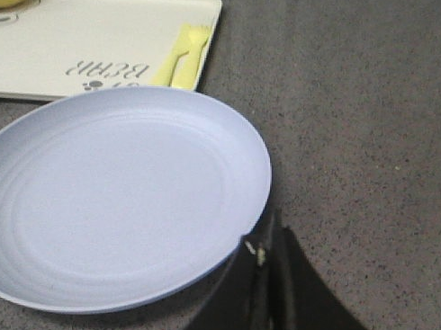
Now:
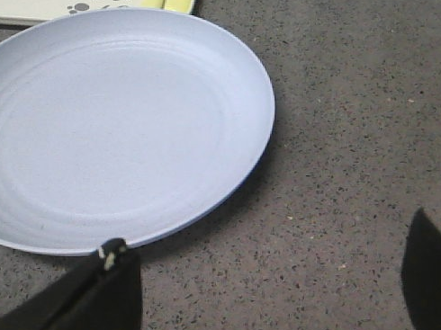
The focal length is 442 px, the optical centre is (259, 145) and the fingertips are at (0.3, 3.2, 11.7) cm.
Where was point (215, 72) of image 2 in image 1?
[217, 142]
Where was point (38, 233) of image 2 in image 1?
[48, 292]
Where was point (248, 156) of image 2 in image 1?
[246, 220]
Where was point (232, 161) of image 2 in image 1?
[232, 224]
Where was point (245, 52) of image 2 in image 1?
[244, 125]
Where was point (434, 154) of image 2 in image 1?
[420, 217]
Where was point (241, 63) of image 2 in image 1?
[241, 134]
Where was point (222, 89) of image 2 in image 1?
[223, 157]
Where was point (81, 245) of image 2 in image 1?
[88, 303]
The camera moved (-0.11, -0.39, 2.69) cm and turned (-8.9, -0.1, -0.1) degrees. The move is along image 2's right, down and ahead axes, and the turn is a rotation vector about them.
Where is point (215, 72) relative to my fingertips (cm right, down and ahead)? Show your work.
Same point in image 1: (217, 142)
Lens distortion: small
Corrected for the turn = (217, 142) rotated by (8.9, 0.1, 0.1) degrees = (217, 73)
Parallax in x = 217 - 215 = 2 px, too small to triangulate
Depth ≈ 35.3 cm
Right of the camera = (x - centre x) × depth / focal length = (215 - 259) × 35.3 / 442 = -3.5 cm
Down from the camera = (y - centre y) × depth / focal length = (72 - 145) × 35.3 / 442 = -5.8 cm
From the fingertips = (right, down, depth) - fingertips = (-3.5, -5.8, 35.3) - (0.3, 3.2, 11.7) = (-3.8, -9.0, 23.6) cm
Between the fingers? no
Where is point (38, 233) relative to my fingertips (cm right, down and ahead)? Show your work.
Same point in image 1: (48, 292)
Lens distortion: small
Corrected for the turn = (48, 292) rotated by (8.9, 0.1, 0.1) degrees = (57, 219)
Parallax in x = 57 - 38 = 19 px
Pixels from centre = 57 - 259 = -202 px
Depth = (focal length × move right - pixels from centre × move ahead) / parallax = (442 × (-0.11) - (-202) × 2.69) / 19 = (-48.62 - (-543.38)) / 19 = 494.76 / 19 = 26.0 cm
Right of the camera = (x - centre x) × depth / focal length = (38 - 259) × 26.0 / 442 = -13.0 cm
Down from the camera = (y - centre y) × depth / focal length = (233 - 145) × 26.0 / 442 = 5.2 cm
From the fingertips = (right, down, depth) - fingertips = (-13.0, 5.2, 26.0) - (0.3, 3.2, 11.7) = (-13.3, 2.0, 14.3) cm
Between the fingers? no
